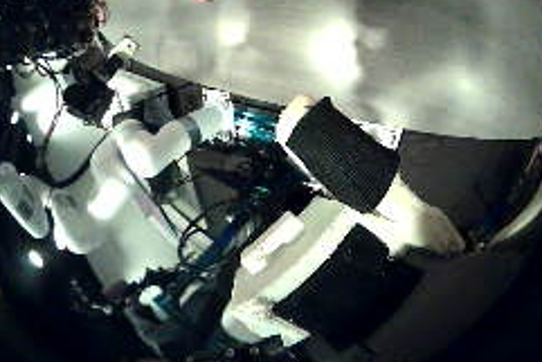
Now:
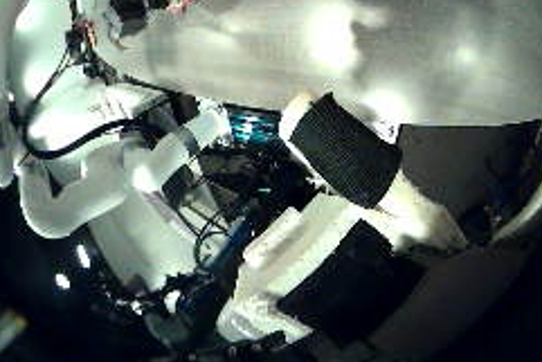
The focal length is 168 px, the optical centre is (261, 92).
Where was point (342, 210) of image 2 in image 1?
[340, 214]
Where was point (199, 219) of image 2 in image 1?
[180, 218]
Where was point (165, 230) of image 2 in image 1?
[144, 225]
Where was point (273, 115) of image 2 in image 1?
[275, 114]
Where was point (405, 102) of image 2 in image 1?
[406, 109]
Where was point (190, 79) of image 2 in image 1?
[201, 69]
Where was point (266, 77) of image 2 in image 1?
[278, 74]
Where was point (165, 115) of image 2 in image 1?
[161, 107]
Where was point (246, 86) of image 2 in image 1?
[256, 80]
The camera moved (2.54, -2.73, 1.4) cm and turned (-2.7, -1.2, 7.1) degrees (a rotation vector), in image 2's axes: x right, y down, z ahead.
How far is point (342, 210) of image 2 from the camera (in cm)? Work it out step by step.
In image 1: (340, 214)
Lens distortion: too large to triangulate
Depth ≈ 23.3 cm
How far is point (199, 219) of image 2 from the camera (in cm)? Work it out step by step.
In image 1: (180, 218)
Lens distortion: too large to triangulate
Depth ≈ 369.3 cm
